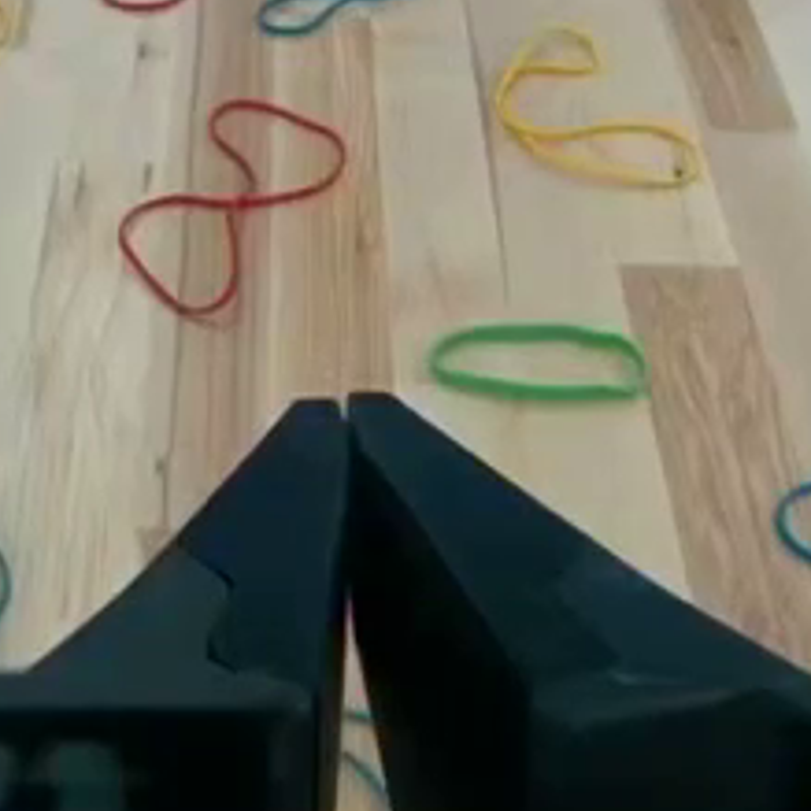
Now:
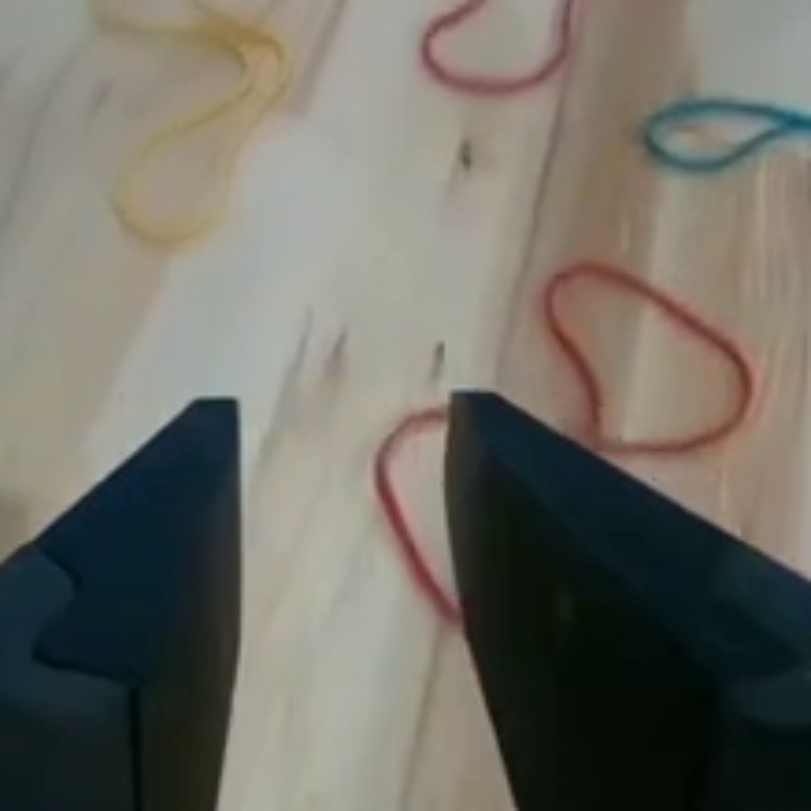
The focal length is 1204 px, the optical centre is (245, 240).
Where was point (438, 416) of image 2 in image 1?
[153, 207]
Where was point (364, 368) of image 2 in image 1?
[100, 189]
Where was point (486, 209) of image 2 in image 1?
[162, 82]
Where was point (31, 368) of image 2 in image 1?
out of view
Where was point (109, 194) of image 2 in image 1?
out of view
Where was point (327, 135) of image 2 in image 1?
[44, 57]
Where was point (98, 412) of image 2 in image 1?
out of view
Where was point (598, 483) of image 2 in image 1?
on the gripper
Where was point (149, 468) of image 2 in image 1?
on the gripper
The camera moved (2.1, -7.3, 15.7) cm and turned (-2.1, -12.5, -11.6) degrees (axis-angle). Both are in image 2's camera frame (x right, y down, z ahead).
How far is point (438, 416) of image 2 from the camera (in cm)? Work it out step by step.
Same point in image 1: (153, 207)
Lens distortion: small
With the camera's turn undone = (153, 207) rotated by (2.1, 12.5, 11.6) degrees = (428, 171)
Parallax in y = 171 − 416 = -245 px
Pixels from centre = 171 − 240 = -69 px
Depth = (focal length × move down − pixels from centre × move ahead) / parallax = (1204 × (-7.3) − (-69) × 15.7) / (-245) = (-8789.2 − (-1083.3)) / (-245) = -7705.9 / (-245) = 31.5 cm
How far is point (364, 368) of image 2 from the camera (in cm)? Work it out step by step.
Same point in image 1: (100, 189)
Lens distortion: small
With the camera's turn undone = (100, 189) rotated by (2.1, 12.5, 11.6) degrees = (380, 143)
Parallax in y = 143 − 368 = -225 px
Pixels from centre = 143 − 240 = -97 px
Depth = (focal length × move down − pixels from centre × move ahead) / parallax = (1204 × (-7.3) − (-97) × 15.7) / (-225) = (-8789.2 − (-1522.9)) / (-225) = -7266.3 / (-225) = 32.3 cm
